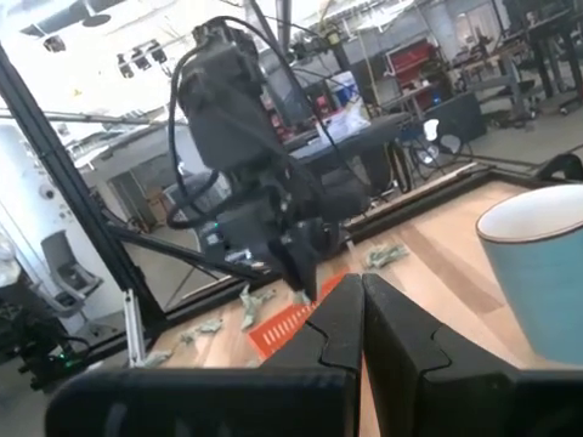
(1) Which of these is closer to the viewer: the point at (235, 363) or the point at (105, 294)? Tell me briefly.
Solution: It looks like the point at (235, 363) is nearer.
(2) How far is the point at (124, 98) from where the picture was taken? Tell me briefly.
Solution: I'd estimate 3.9 meters.
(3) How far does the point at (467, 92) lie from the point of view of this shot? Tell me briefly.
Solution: Roughly 3.7 meters.
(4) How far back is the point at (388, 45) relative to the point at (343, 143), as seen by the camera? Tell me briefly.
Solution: 2.5 meters farther.
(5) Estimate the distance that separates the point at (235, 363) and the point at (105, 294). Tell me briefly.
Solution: About 3.6 meters apart.
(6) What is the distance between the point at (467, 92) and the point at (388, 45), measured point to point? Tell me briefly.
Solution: About 0.9 meters, straight-line.
